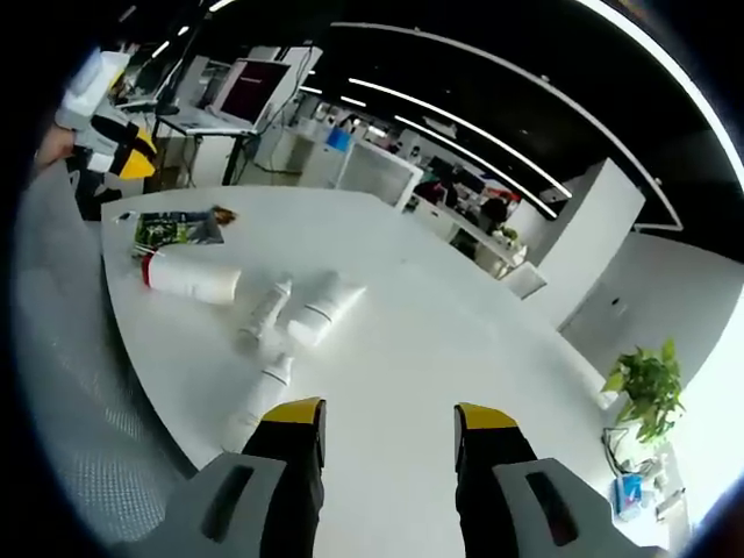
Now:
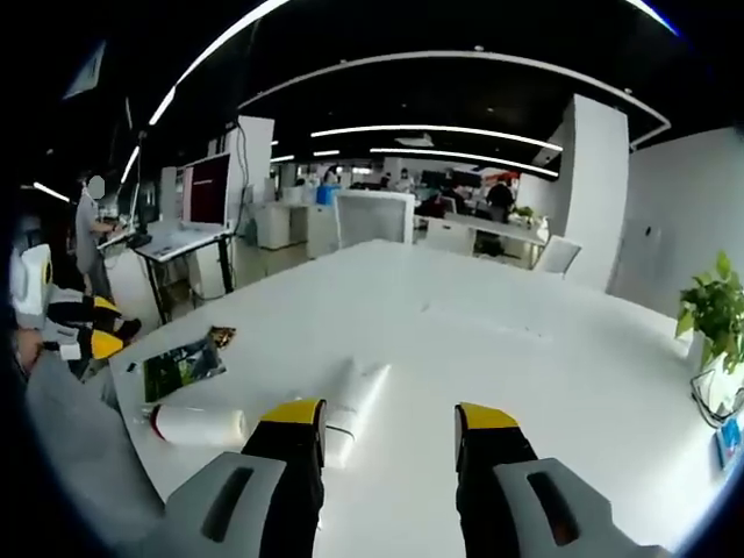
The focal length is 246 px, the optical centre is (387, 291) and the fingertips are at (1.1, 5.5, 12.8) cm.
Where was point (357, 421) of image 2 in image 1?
[336, 313]
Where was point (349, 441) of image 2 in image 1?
[327, 324]
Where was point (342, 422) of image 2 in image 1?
[324, 308]
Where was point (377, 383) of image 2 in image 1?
[354, 296]
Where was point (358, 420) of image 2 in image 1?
[336, 313]
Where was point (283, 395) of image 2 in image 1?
[272, 277]
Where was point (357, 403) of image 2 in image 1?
[337, 300]
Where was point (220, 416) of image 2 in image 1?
[220, 271]
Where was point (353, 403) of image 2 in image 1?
[335, 299]
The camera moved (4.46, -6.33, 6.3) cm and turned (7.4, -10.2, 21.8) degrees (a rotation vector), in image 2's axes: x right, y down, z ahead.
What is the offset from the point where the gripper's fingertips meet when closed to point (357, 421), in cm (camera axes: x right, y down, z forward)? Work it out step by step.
Match in image 1: (336, 313)
Lens distortion: too large to triangulate
Estimated depth: about 23.7 cm
Right of the camera: about -3.2 cm
Down from the camera: about 14.0 cm
From the fingertips = (right, down, depth) - fingertips = (-3.2, 14.0, 23.7) - (1.1, 5.5, 12.8) = (-4.3, 8.5, 10.9) cm
Would the fingertips close on that exact spot? no
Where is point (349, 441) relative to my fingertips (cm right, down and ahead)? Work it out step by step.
Match in image 1: (327, 324)
Lens distortion: too large to triangulate
Estimated depth: about 21.1 cm
Right of the camera: about -3.8 cm
Down from the camera: about 15.0 cm
From the fingertips = (right, down, depth) - fingertips = (-3.8, 15.0, 21.1) - (1.1, 5.5, 12.8) = (-4.9, 9.5, 8.3) cm
Would the fingertips close on that exact spot? no
